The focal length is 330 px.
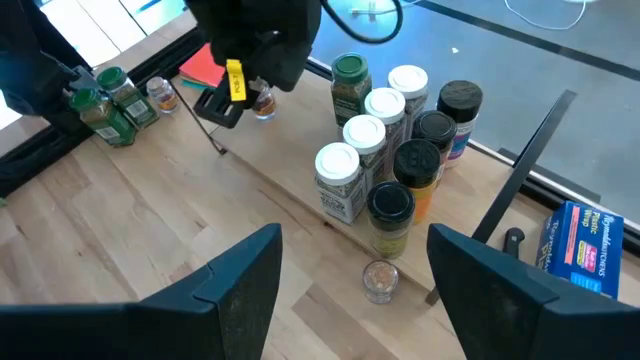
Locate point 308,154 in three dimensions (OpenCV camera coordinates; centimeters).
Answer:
(-2.5, -3.8, 46.7)

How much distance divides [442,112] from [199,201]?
1.231 feet

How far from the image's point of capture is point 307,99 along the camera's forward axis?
1.719ft

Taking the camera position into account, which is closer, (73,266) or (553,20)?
(73,266)

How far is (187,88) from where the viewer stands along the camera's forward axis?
0.647 meters

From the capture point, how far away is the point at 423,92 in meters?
0.368

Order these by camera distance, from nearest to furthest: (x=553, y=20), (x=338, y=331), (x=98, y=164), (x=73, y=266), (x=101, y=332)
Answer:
1. (x=101, y=332)
2. (x=338, y=331)
3. (x=73, y=266)
4. (x=98, y=164)
5. (x=553, y=20)

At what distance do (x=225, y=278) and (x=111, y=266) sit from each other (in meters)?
0.505

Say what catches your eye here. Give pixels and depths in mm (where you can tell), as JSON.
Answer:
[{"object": "blue packet", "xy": [591, 244], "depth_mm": 341}, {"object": "small clear jar", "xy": [380, 281]}]

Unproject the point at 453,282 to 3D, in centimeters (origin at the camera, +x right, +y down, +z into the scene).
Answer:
(3.5, 2.8, 8.8)

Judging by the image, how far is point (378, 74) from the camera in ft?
5.680

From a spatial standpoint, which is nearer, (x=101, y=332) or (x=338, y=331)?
(x=101, y=332)

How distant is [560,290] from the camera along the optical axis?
0.204ft

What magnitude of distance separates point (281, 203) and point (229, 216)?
3.17 inches

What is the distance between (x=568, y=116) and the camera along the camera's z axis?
142.3cm

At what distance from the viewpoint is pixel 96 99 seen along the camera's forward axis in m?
0.512

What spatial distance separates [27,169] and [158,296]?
2.343ft

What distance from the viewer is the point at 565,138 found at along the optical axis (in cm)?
136.9
